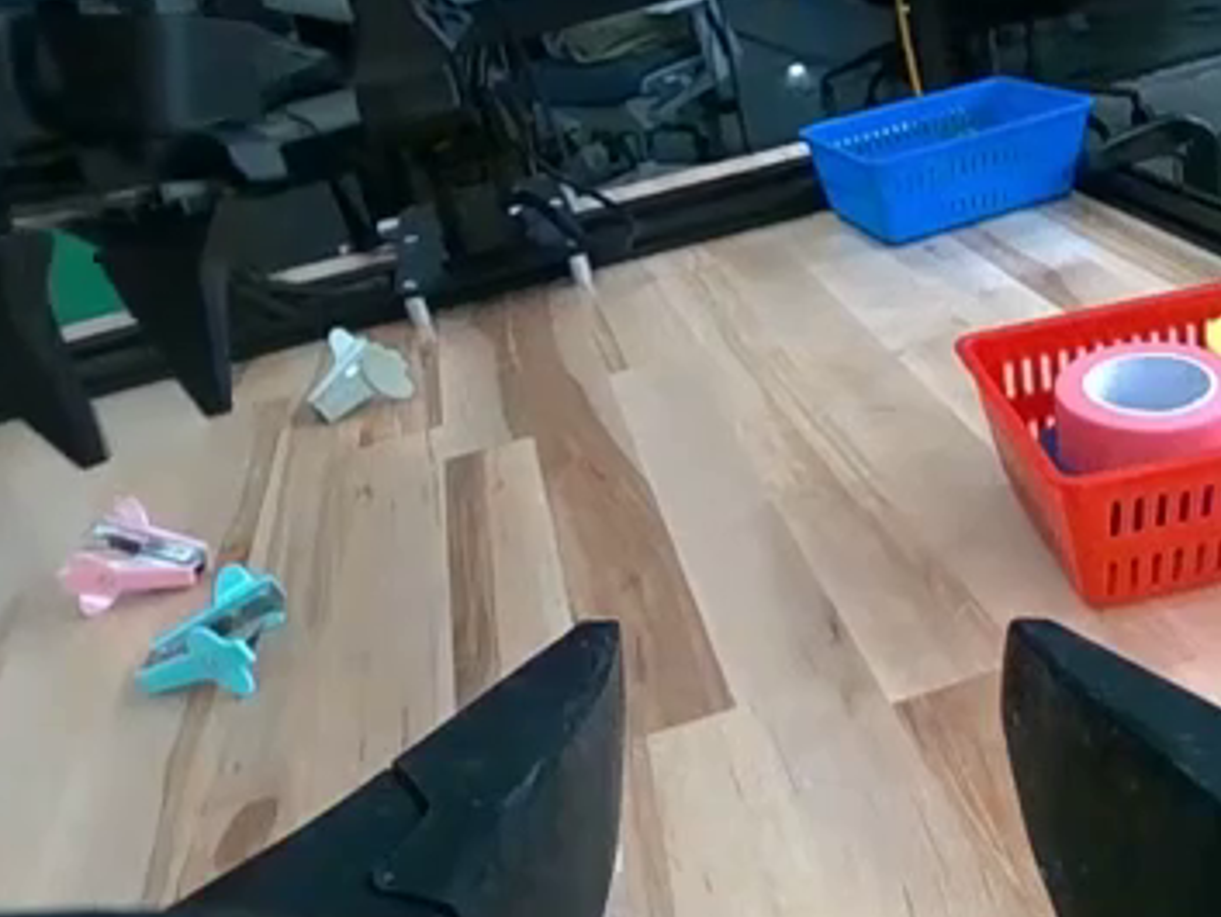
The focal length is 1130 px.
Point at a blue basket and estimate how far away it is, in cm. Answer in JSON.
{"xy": [935, 160], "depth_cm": 65.6}
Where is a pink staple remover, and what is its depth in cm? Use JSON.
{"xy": [136, 558], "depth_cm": 47.7}
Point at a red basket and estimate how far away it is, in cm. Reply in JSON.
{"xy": [1160, 527], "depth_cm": 34.2}
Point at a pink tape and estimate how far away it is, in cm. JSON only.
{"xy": [1153, 399], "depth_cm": 37.2}
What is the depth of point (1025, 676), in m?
0.10
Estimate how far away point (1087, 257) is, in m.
0.61
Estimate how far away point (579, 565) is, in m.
0.44
